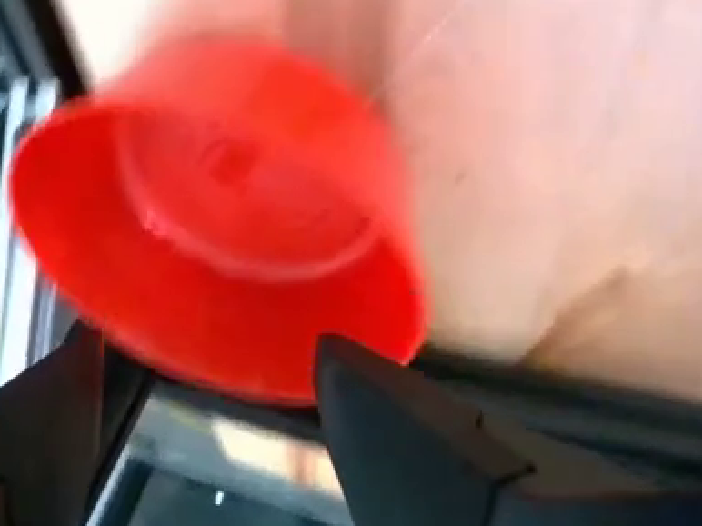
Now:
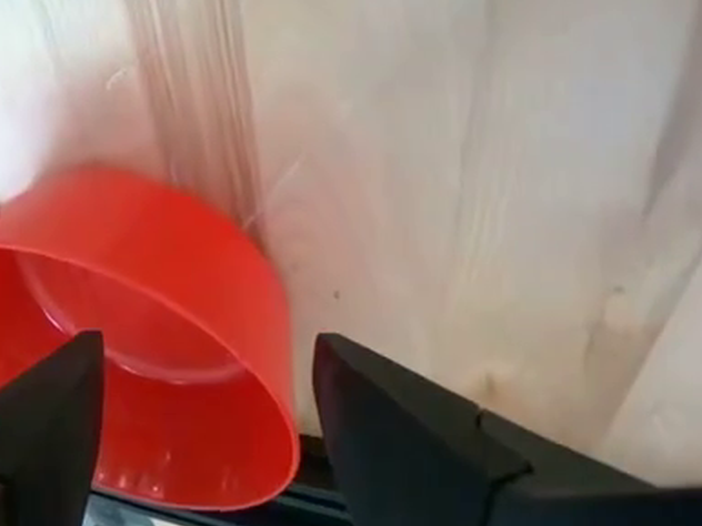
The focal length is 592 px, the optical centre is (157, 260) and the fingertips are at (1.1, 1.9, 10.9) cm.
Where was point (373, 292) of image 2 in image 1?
[503, 175]
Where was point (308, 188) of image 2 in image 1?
[451, 52]
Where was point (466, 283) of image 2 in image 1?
[616, 161]
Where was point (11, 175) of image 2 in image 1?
[114, 50]
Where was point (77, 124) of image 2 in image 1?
out of view
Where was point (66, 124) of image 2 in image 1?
out of view
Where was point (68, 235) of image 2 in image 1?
[181, 105]
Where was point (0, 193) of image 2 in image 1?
[100, 69]
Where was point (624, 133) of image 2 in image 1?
out of view
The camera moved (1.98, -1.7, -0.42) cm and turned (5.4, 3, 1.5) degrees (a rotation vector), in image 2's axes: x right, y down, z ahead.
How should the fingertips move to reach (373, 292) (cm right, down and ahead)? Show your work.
Same point in image 1: (503, 175)
Lens distortion: small
With the camera's turn undone = (503, 175) rotated by (-5.4, -3, -1.5) degrees = (458, 225)
Disparity in x = 458 - 373 = 85 px
Pixels from centre = 458 - 157 = 301 px
Depth = (focal length · move right - pixels from centre · move ahead) / disparity = (592 · 1.98 - 301 · (-0.42)) / 85 = (1172.16 - (-126.42)) / 85 = 1298.58 / 85 = 15.3 cm
Right of the camera = (x - centre x) · depth / focal length = (373 - 157) · 15.3 / 592 = 5.6 cm
Down from the camera = (y - centre y) · depth / focal length = (292 - 260) · 15.3 / 592 = 0.8 cm
Offset = (right, down, depth) - fingertips = (5.6, 0.8, 15.3) - (1.1, 1.9, 10.9) = (4.5, -1.1, 4.4) cm
Would closing now pinch that exact spot? no
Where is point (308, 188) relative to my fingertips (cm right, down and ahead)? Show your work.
Same point in image 1: (451, 52)
Lens distortion: small
With the camera's turn undone = (451, 52) rotated by (-5.4, -3, -1.5) degrees = (401, 110)
Disparity in x = 401 - 308 = 93 px
Pixels from centre = 401 - 157 = 244 px
Depth = (focal length · move right - pixels from centre · move ahead) / disparity = (592 · 1.98 - 244 · (-0.42)) / 93 = (1172.16 - (-102.48)) / 93 = 1274.64 / 93 = 13.7 cm
Right of the camera = (x - centre x) · depth / focal length = (308 - 157) · 13.7 / 592 = 3.5 cm
Down from the camera = (y - centre y) · depth / focal length = (188 - 260) · 13.7 / 592 = -1.7 cm
Offset = (right, down, depth) - fingertips = (3.5, -1.7, 13.7) - (1.1, 1.9, 10.9) = (2.4, -3.6, 2.8) cm
Would closing now pinch that exact spot? no
